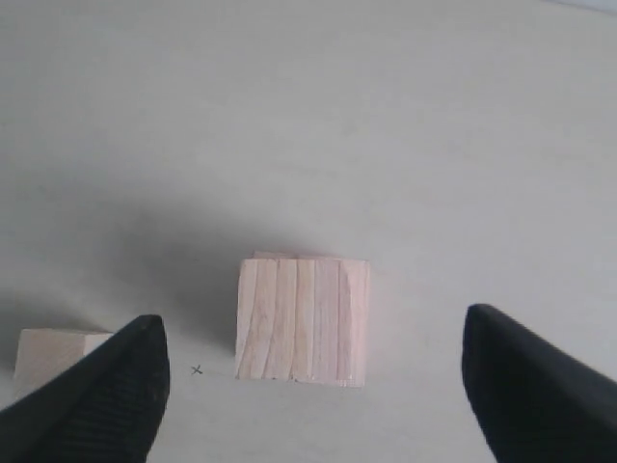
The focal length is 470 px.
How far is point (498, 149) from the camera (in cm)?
39.8
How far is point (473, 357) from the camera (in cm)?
11.2
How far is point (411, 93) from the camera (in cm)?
41.1
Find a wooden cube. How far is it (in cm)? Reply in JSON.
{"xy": [303, 306], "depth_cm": 24.7}
